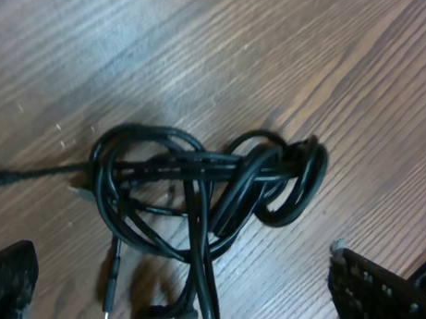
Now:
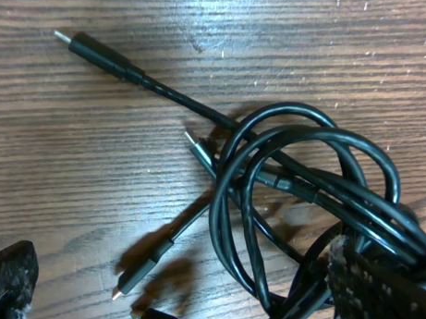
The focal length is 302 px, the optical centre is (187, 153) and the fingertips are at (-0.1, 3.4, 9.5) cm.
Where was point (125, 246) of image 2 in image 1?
[93, 282]
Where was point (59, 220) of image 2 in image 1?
[39, 293]
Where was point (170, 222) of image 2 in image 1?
[111, 246]
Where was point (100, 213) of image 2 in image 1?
[61, 271]
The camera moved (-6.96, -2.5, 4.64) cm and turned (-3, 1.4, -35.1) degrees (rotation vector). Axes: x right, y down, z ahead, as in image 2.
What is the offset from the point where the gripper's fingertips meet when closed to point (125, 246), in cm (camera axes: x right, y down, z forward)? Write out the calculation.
Match in image 1: (93, 282)
Lens distortion: small
Corrected for the turn = (93, 282) rotated by (3, -1.4, 35.1) degrees = (34, 187)
Disparity in x = 34 - 125 = -91 px
Pixels from centre = 34 - 187 = -153 px
Depth = (focal length · move right - pixels from centre · move ahead) / disparity = (302 · (-6.96) - (-153) · 4.64) / (-91) = (-2101.92 - (-709.92)) / (-91) = -1392 / (-91) = 15.3 cm
Right of the camera = (x - centre x) · depth / focal length = (125 - 187) · 15.3 / 302 = -3.1 cm
Down from the camera = (y - centre y) · depth / focal length = (246 - 153) · 15.3 / 302 = 4.7 cm
Offset = (right, down, depth) - fingertips = (-3.1, 4.7, 15.3) - (-0.1, 3.4, 9.5) = (-3.0, 1.3, 5.8) cm
Between the fingers? no
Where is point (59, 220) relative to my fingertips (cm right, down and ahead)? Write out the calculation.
Match in image 1: (39, 293)
Lens distortion: small
Corrected for the turn = (39, 293) rotated by (3, -1.4, 35.1) degrees = (-17, 165)
Disparity in x = -17 - 59 = -76 px
Pixels from centre = -17 - 187 = -204 px
Depth = (focal length · move right - pixels from centre · move ahead) / disparity = (302 · (-6.96) - (-204) · 4.64) / (-76) = (-2101.92 - (-946.56)) / (-76) = -1155.36 / (-76) = 15.2 cm
Right of the camera = (x - centre x) · depth / focal length = (59 - 187) · 15.2 / 302 = -6.4 cm
Down from the camera = (y - centre y) · depth / focal length = (220 - 153) · 15.2 / 302 = 3.4 cm
Offset = (right, down, depth) - fingertips = (-6.4, 3.4, 15.2) - (-0.1, 3.4, 9.5) = (-6.3, 0.0, 5.7) cm
Between the fingers? no
